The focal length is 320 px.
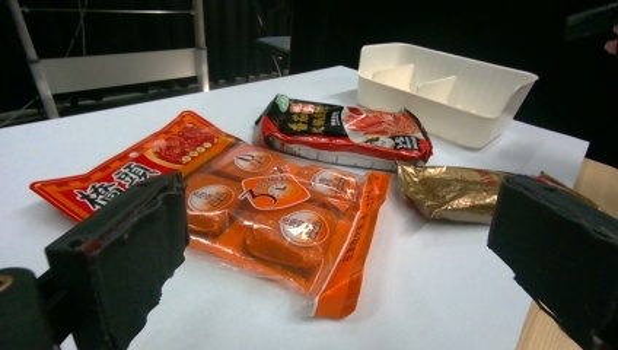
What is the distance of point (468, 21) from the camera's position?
0.961 m

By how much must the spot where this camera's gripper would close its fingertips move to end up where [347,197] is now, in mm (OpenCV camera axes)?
(24, 12, 163)

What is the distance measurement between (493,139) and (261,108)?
1.115ft

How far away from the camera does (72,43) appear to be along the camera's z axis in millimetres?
1598

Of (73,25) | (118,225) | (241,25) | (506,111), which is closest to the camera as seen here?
(118,225)

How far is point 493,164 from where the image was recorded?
406 millimetres

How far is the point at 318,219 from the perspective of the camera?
0.794ft

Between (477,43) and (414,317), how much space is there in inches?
38.65

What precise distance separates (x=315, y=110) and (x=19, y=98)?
6.635ft

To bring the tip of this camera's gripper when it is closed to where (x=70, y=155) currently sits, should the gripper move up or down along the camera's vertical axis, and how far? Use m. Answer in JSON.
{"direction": "up", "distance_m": 0.028}

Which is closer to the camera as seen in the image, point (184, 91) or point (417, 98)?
point (417, 98)

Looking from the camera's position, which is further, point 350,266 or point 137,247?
point 350,266

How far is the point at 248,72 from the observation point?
2665 millimetres

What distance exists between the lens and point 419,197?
0.292 meters

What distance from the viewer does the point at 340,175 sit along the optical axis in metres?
0.295

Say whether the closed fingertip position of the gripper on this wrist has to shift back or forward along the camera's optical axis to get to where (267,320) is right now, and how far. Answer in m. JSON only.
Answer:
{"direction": "forward", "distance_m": 0.078}

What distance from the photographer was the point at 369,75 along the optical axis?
530mm

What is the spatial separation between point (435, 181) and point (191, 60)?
1.822 meters

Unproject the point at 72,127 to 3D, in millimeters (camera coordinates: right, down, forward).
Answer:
(-283, -57, 374)

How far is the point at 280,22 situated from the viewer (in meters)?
2.524

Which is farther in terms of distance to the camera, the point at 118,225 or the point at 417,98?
the point at 417,98

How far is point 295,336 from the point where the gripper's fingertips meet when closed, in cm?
11.4

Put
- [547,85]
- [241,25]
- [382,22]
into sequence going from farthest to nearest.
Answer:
[241,25] > [382,22] > [547,85]

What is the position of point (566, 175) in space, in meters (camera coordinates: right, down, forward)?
(0.327, 0.000, 0.400)

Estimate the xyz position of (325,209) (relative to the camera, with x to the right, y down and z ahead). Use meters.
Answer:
(0.013, 0.027, 0.255)

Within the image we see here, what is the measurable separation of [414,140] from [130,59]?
66.04 inches

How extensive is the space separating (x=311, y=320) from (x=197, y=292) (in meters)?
0.075
